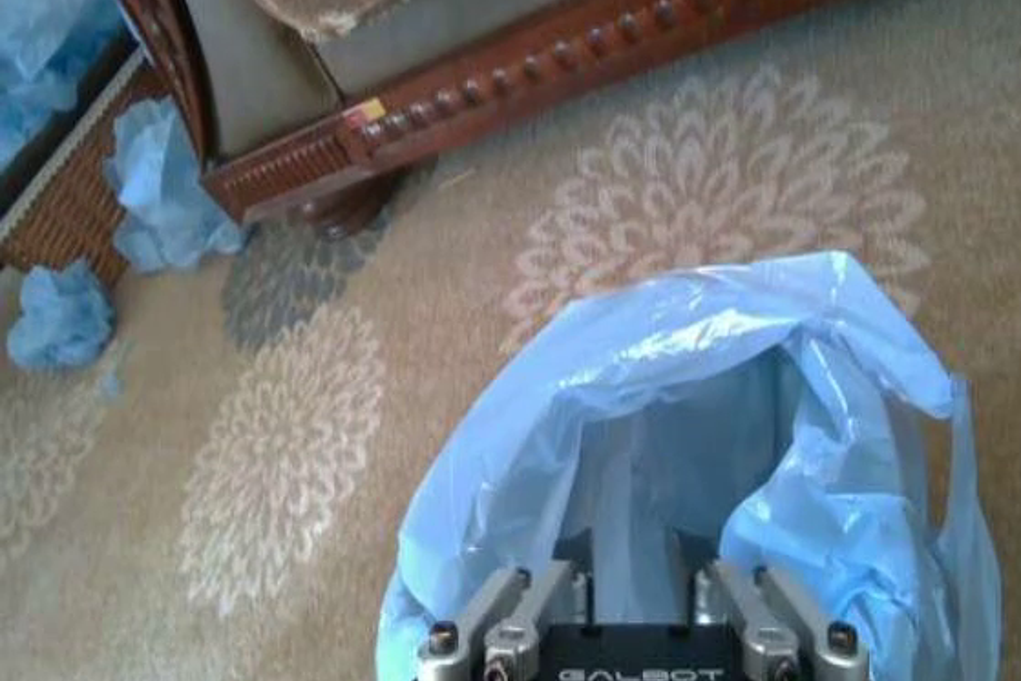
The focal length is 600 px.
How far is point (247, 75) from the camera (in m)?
0.719
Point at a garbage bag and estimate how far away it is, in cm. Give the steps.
Location: (172, 223)
Edge pixels: (115, 122), (193, 265)
Span in pixels = √((193 − 115)² + (265 − 122)²) = 163 px
Physical span ≈ 28.8 cm
Depth = focal length × physical span / span in pixels = 600 × 28.8 / 163 = 106.0 cm
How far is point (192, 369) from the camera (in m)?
0.935
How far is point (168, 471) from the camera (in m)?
0.838
